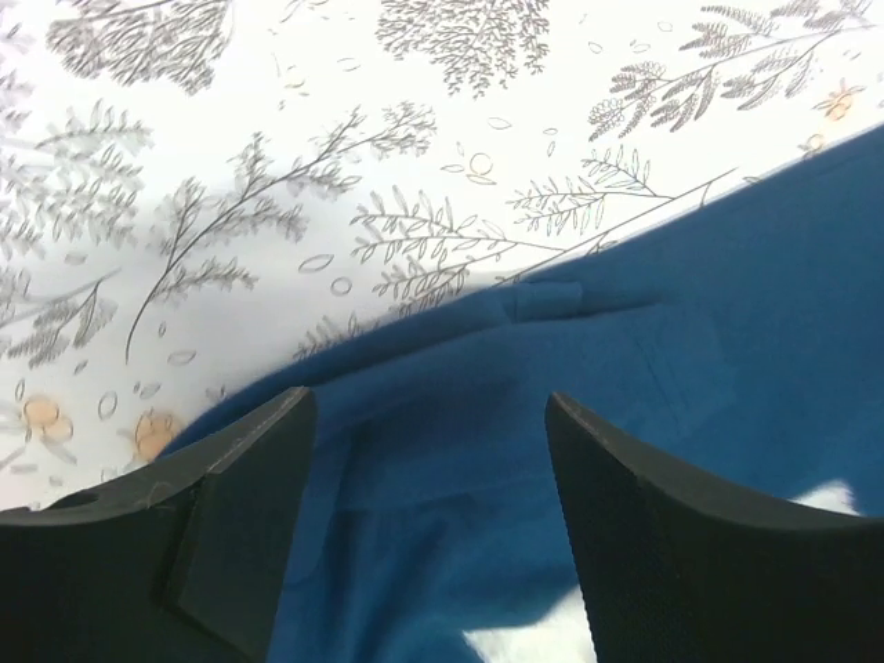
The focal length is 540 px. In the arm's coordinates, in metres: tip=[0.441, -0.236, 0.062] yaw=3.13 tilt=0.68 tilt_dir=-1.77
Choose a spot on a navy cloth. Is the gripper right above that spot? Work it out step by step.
Navy cloth: at (723, 334)
Going straight down, the gripper lands at: (413, 372)
Gap right in the picture ≈ 0.116 m
Gap up in the picture ≈ 0.008 m
Picture right, in the arm's axes = (cos(yaw), sin(yaw)) = (cos(3.13), sin(3.13)) = (-1.000, 0.012)
Picture up, in the arm's axes = (-sin(yaw), cos(yaw)) = (-0.012, -1.000)
Move = gap right × picture right + gap up × picture up = 0.116 × (-1.000, 0.012) + 0.008 × (-0.012, -1.000) = (-0.116, -0.007) m
Target = tip + move = (0.441, -0.236) + (-0.116, -0.007) = (0.325, -0.243) m
Length of the move = √((-0.116)² + (-0.007)²) = 0.116 m
Lined up (within 0.02 m)? 0.116 ≥ 0.02, so no
